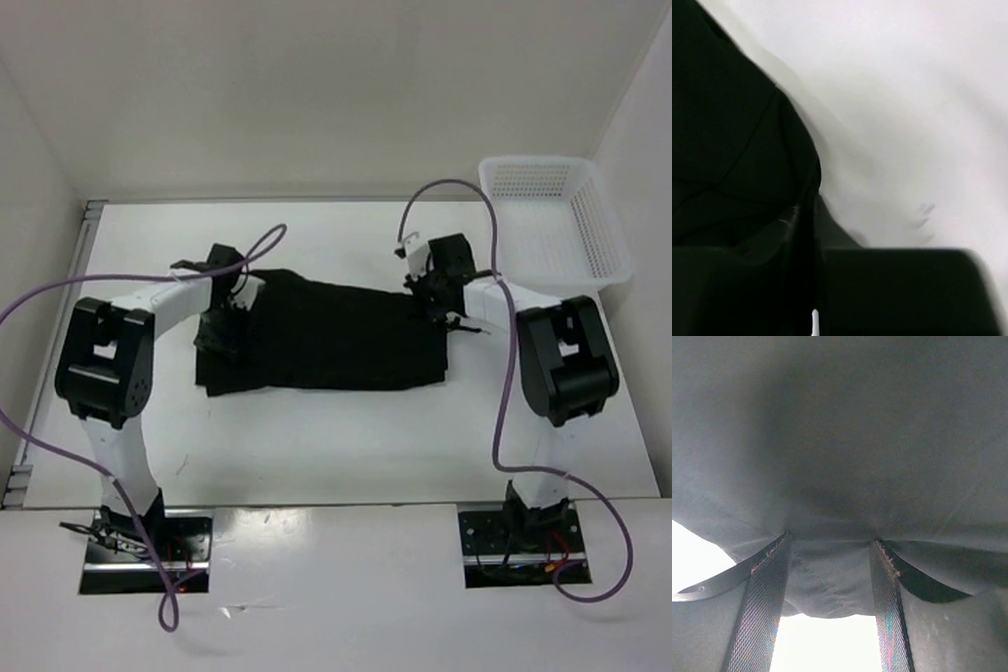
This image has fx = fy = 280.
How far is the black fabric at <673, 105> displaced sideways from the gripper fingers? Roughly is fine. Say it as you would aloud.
seven centimetres to the left

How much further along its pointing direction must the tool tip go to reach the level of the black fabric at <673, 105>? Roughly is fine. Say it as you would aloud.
three centimetres

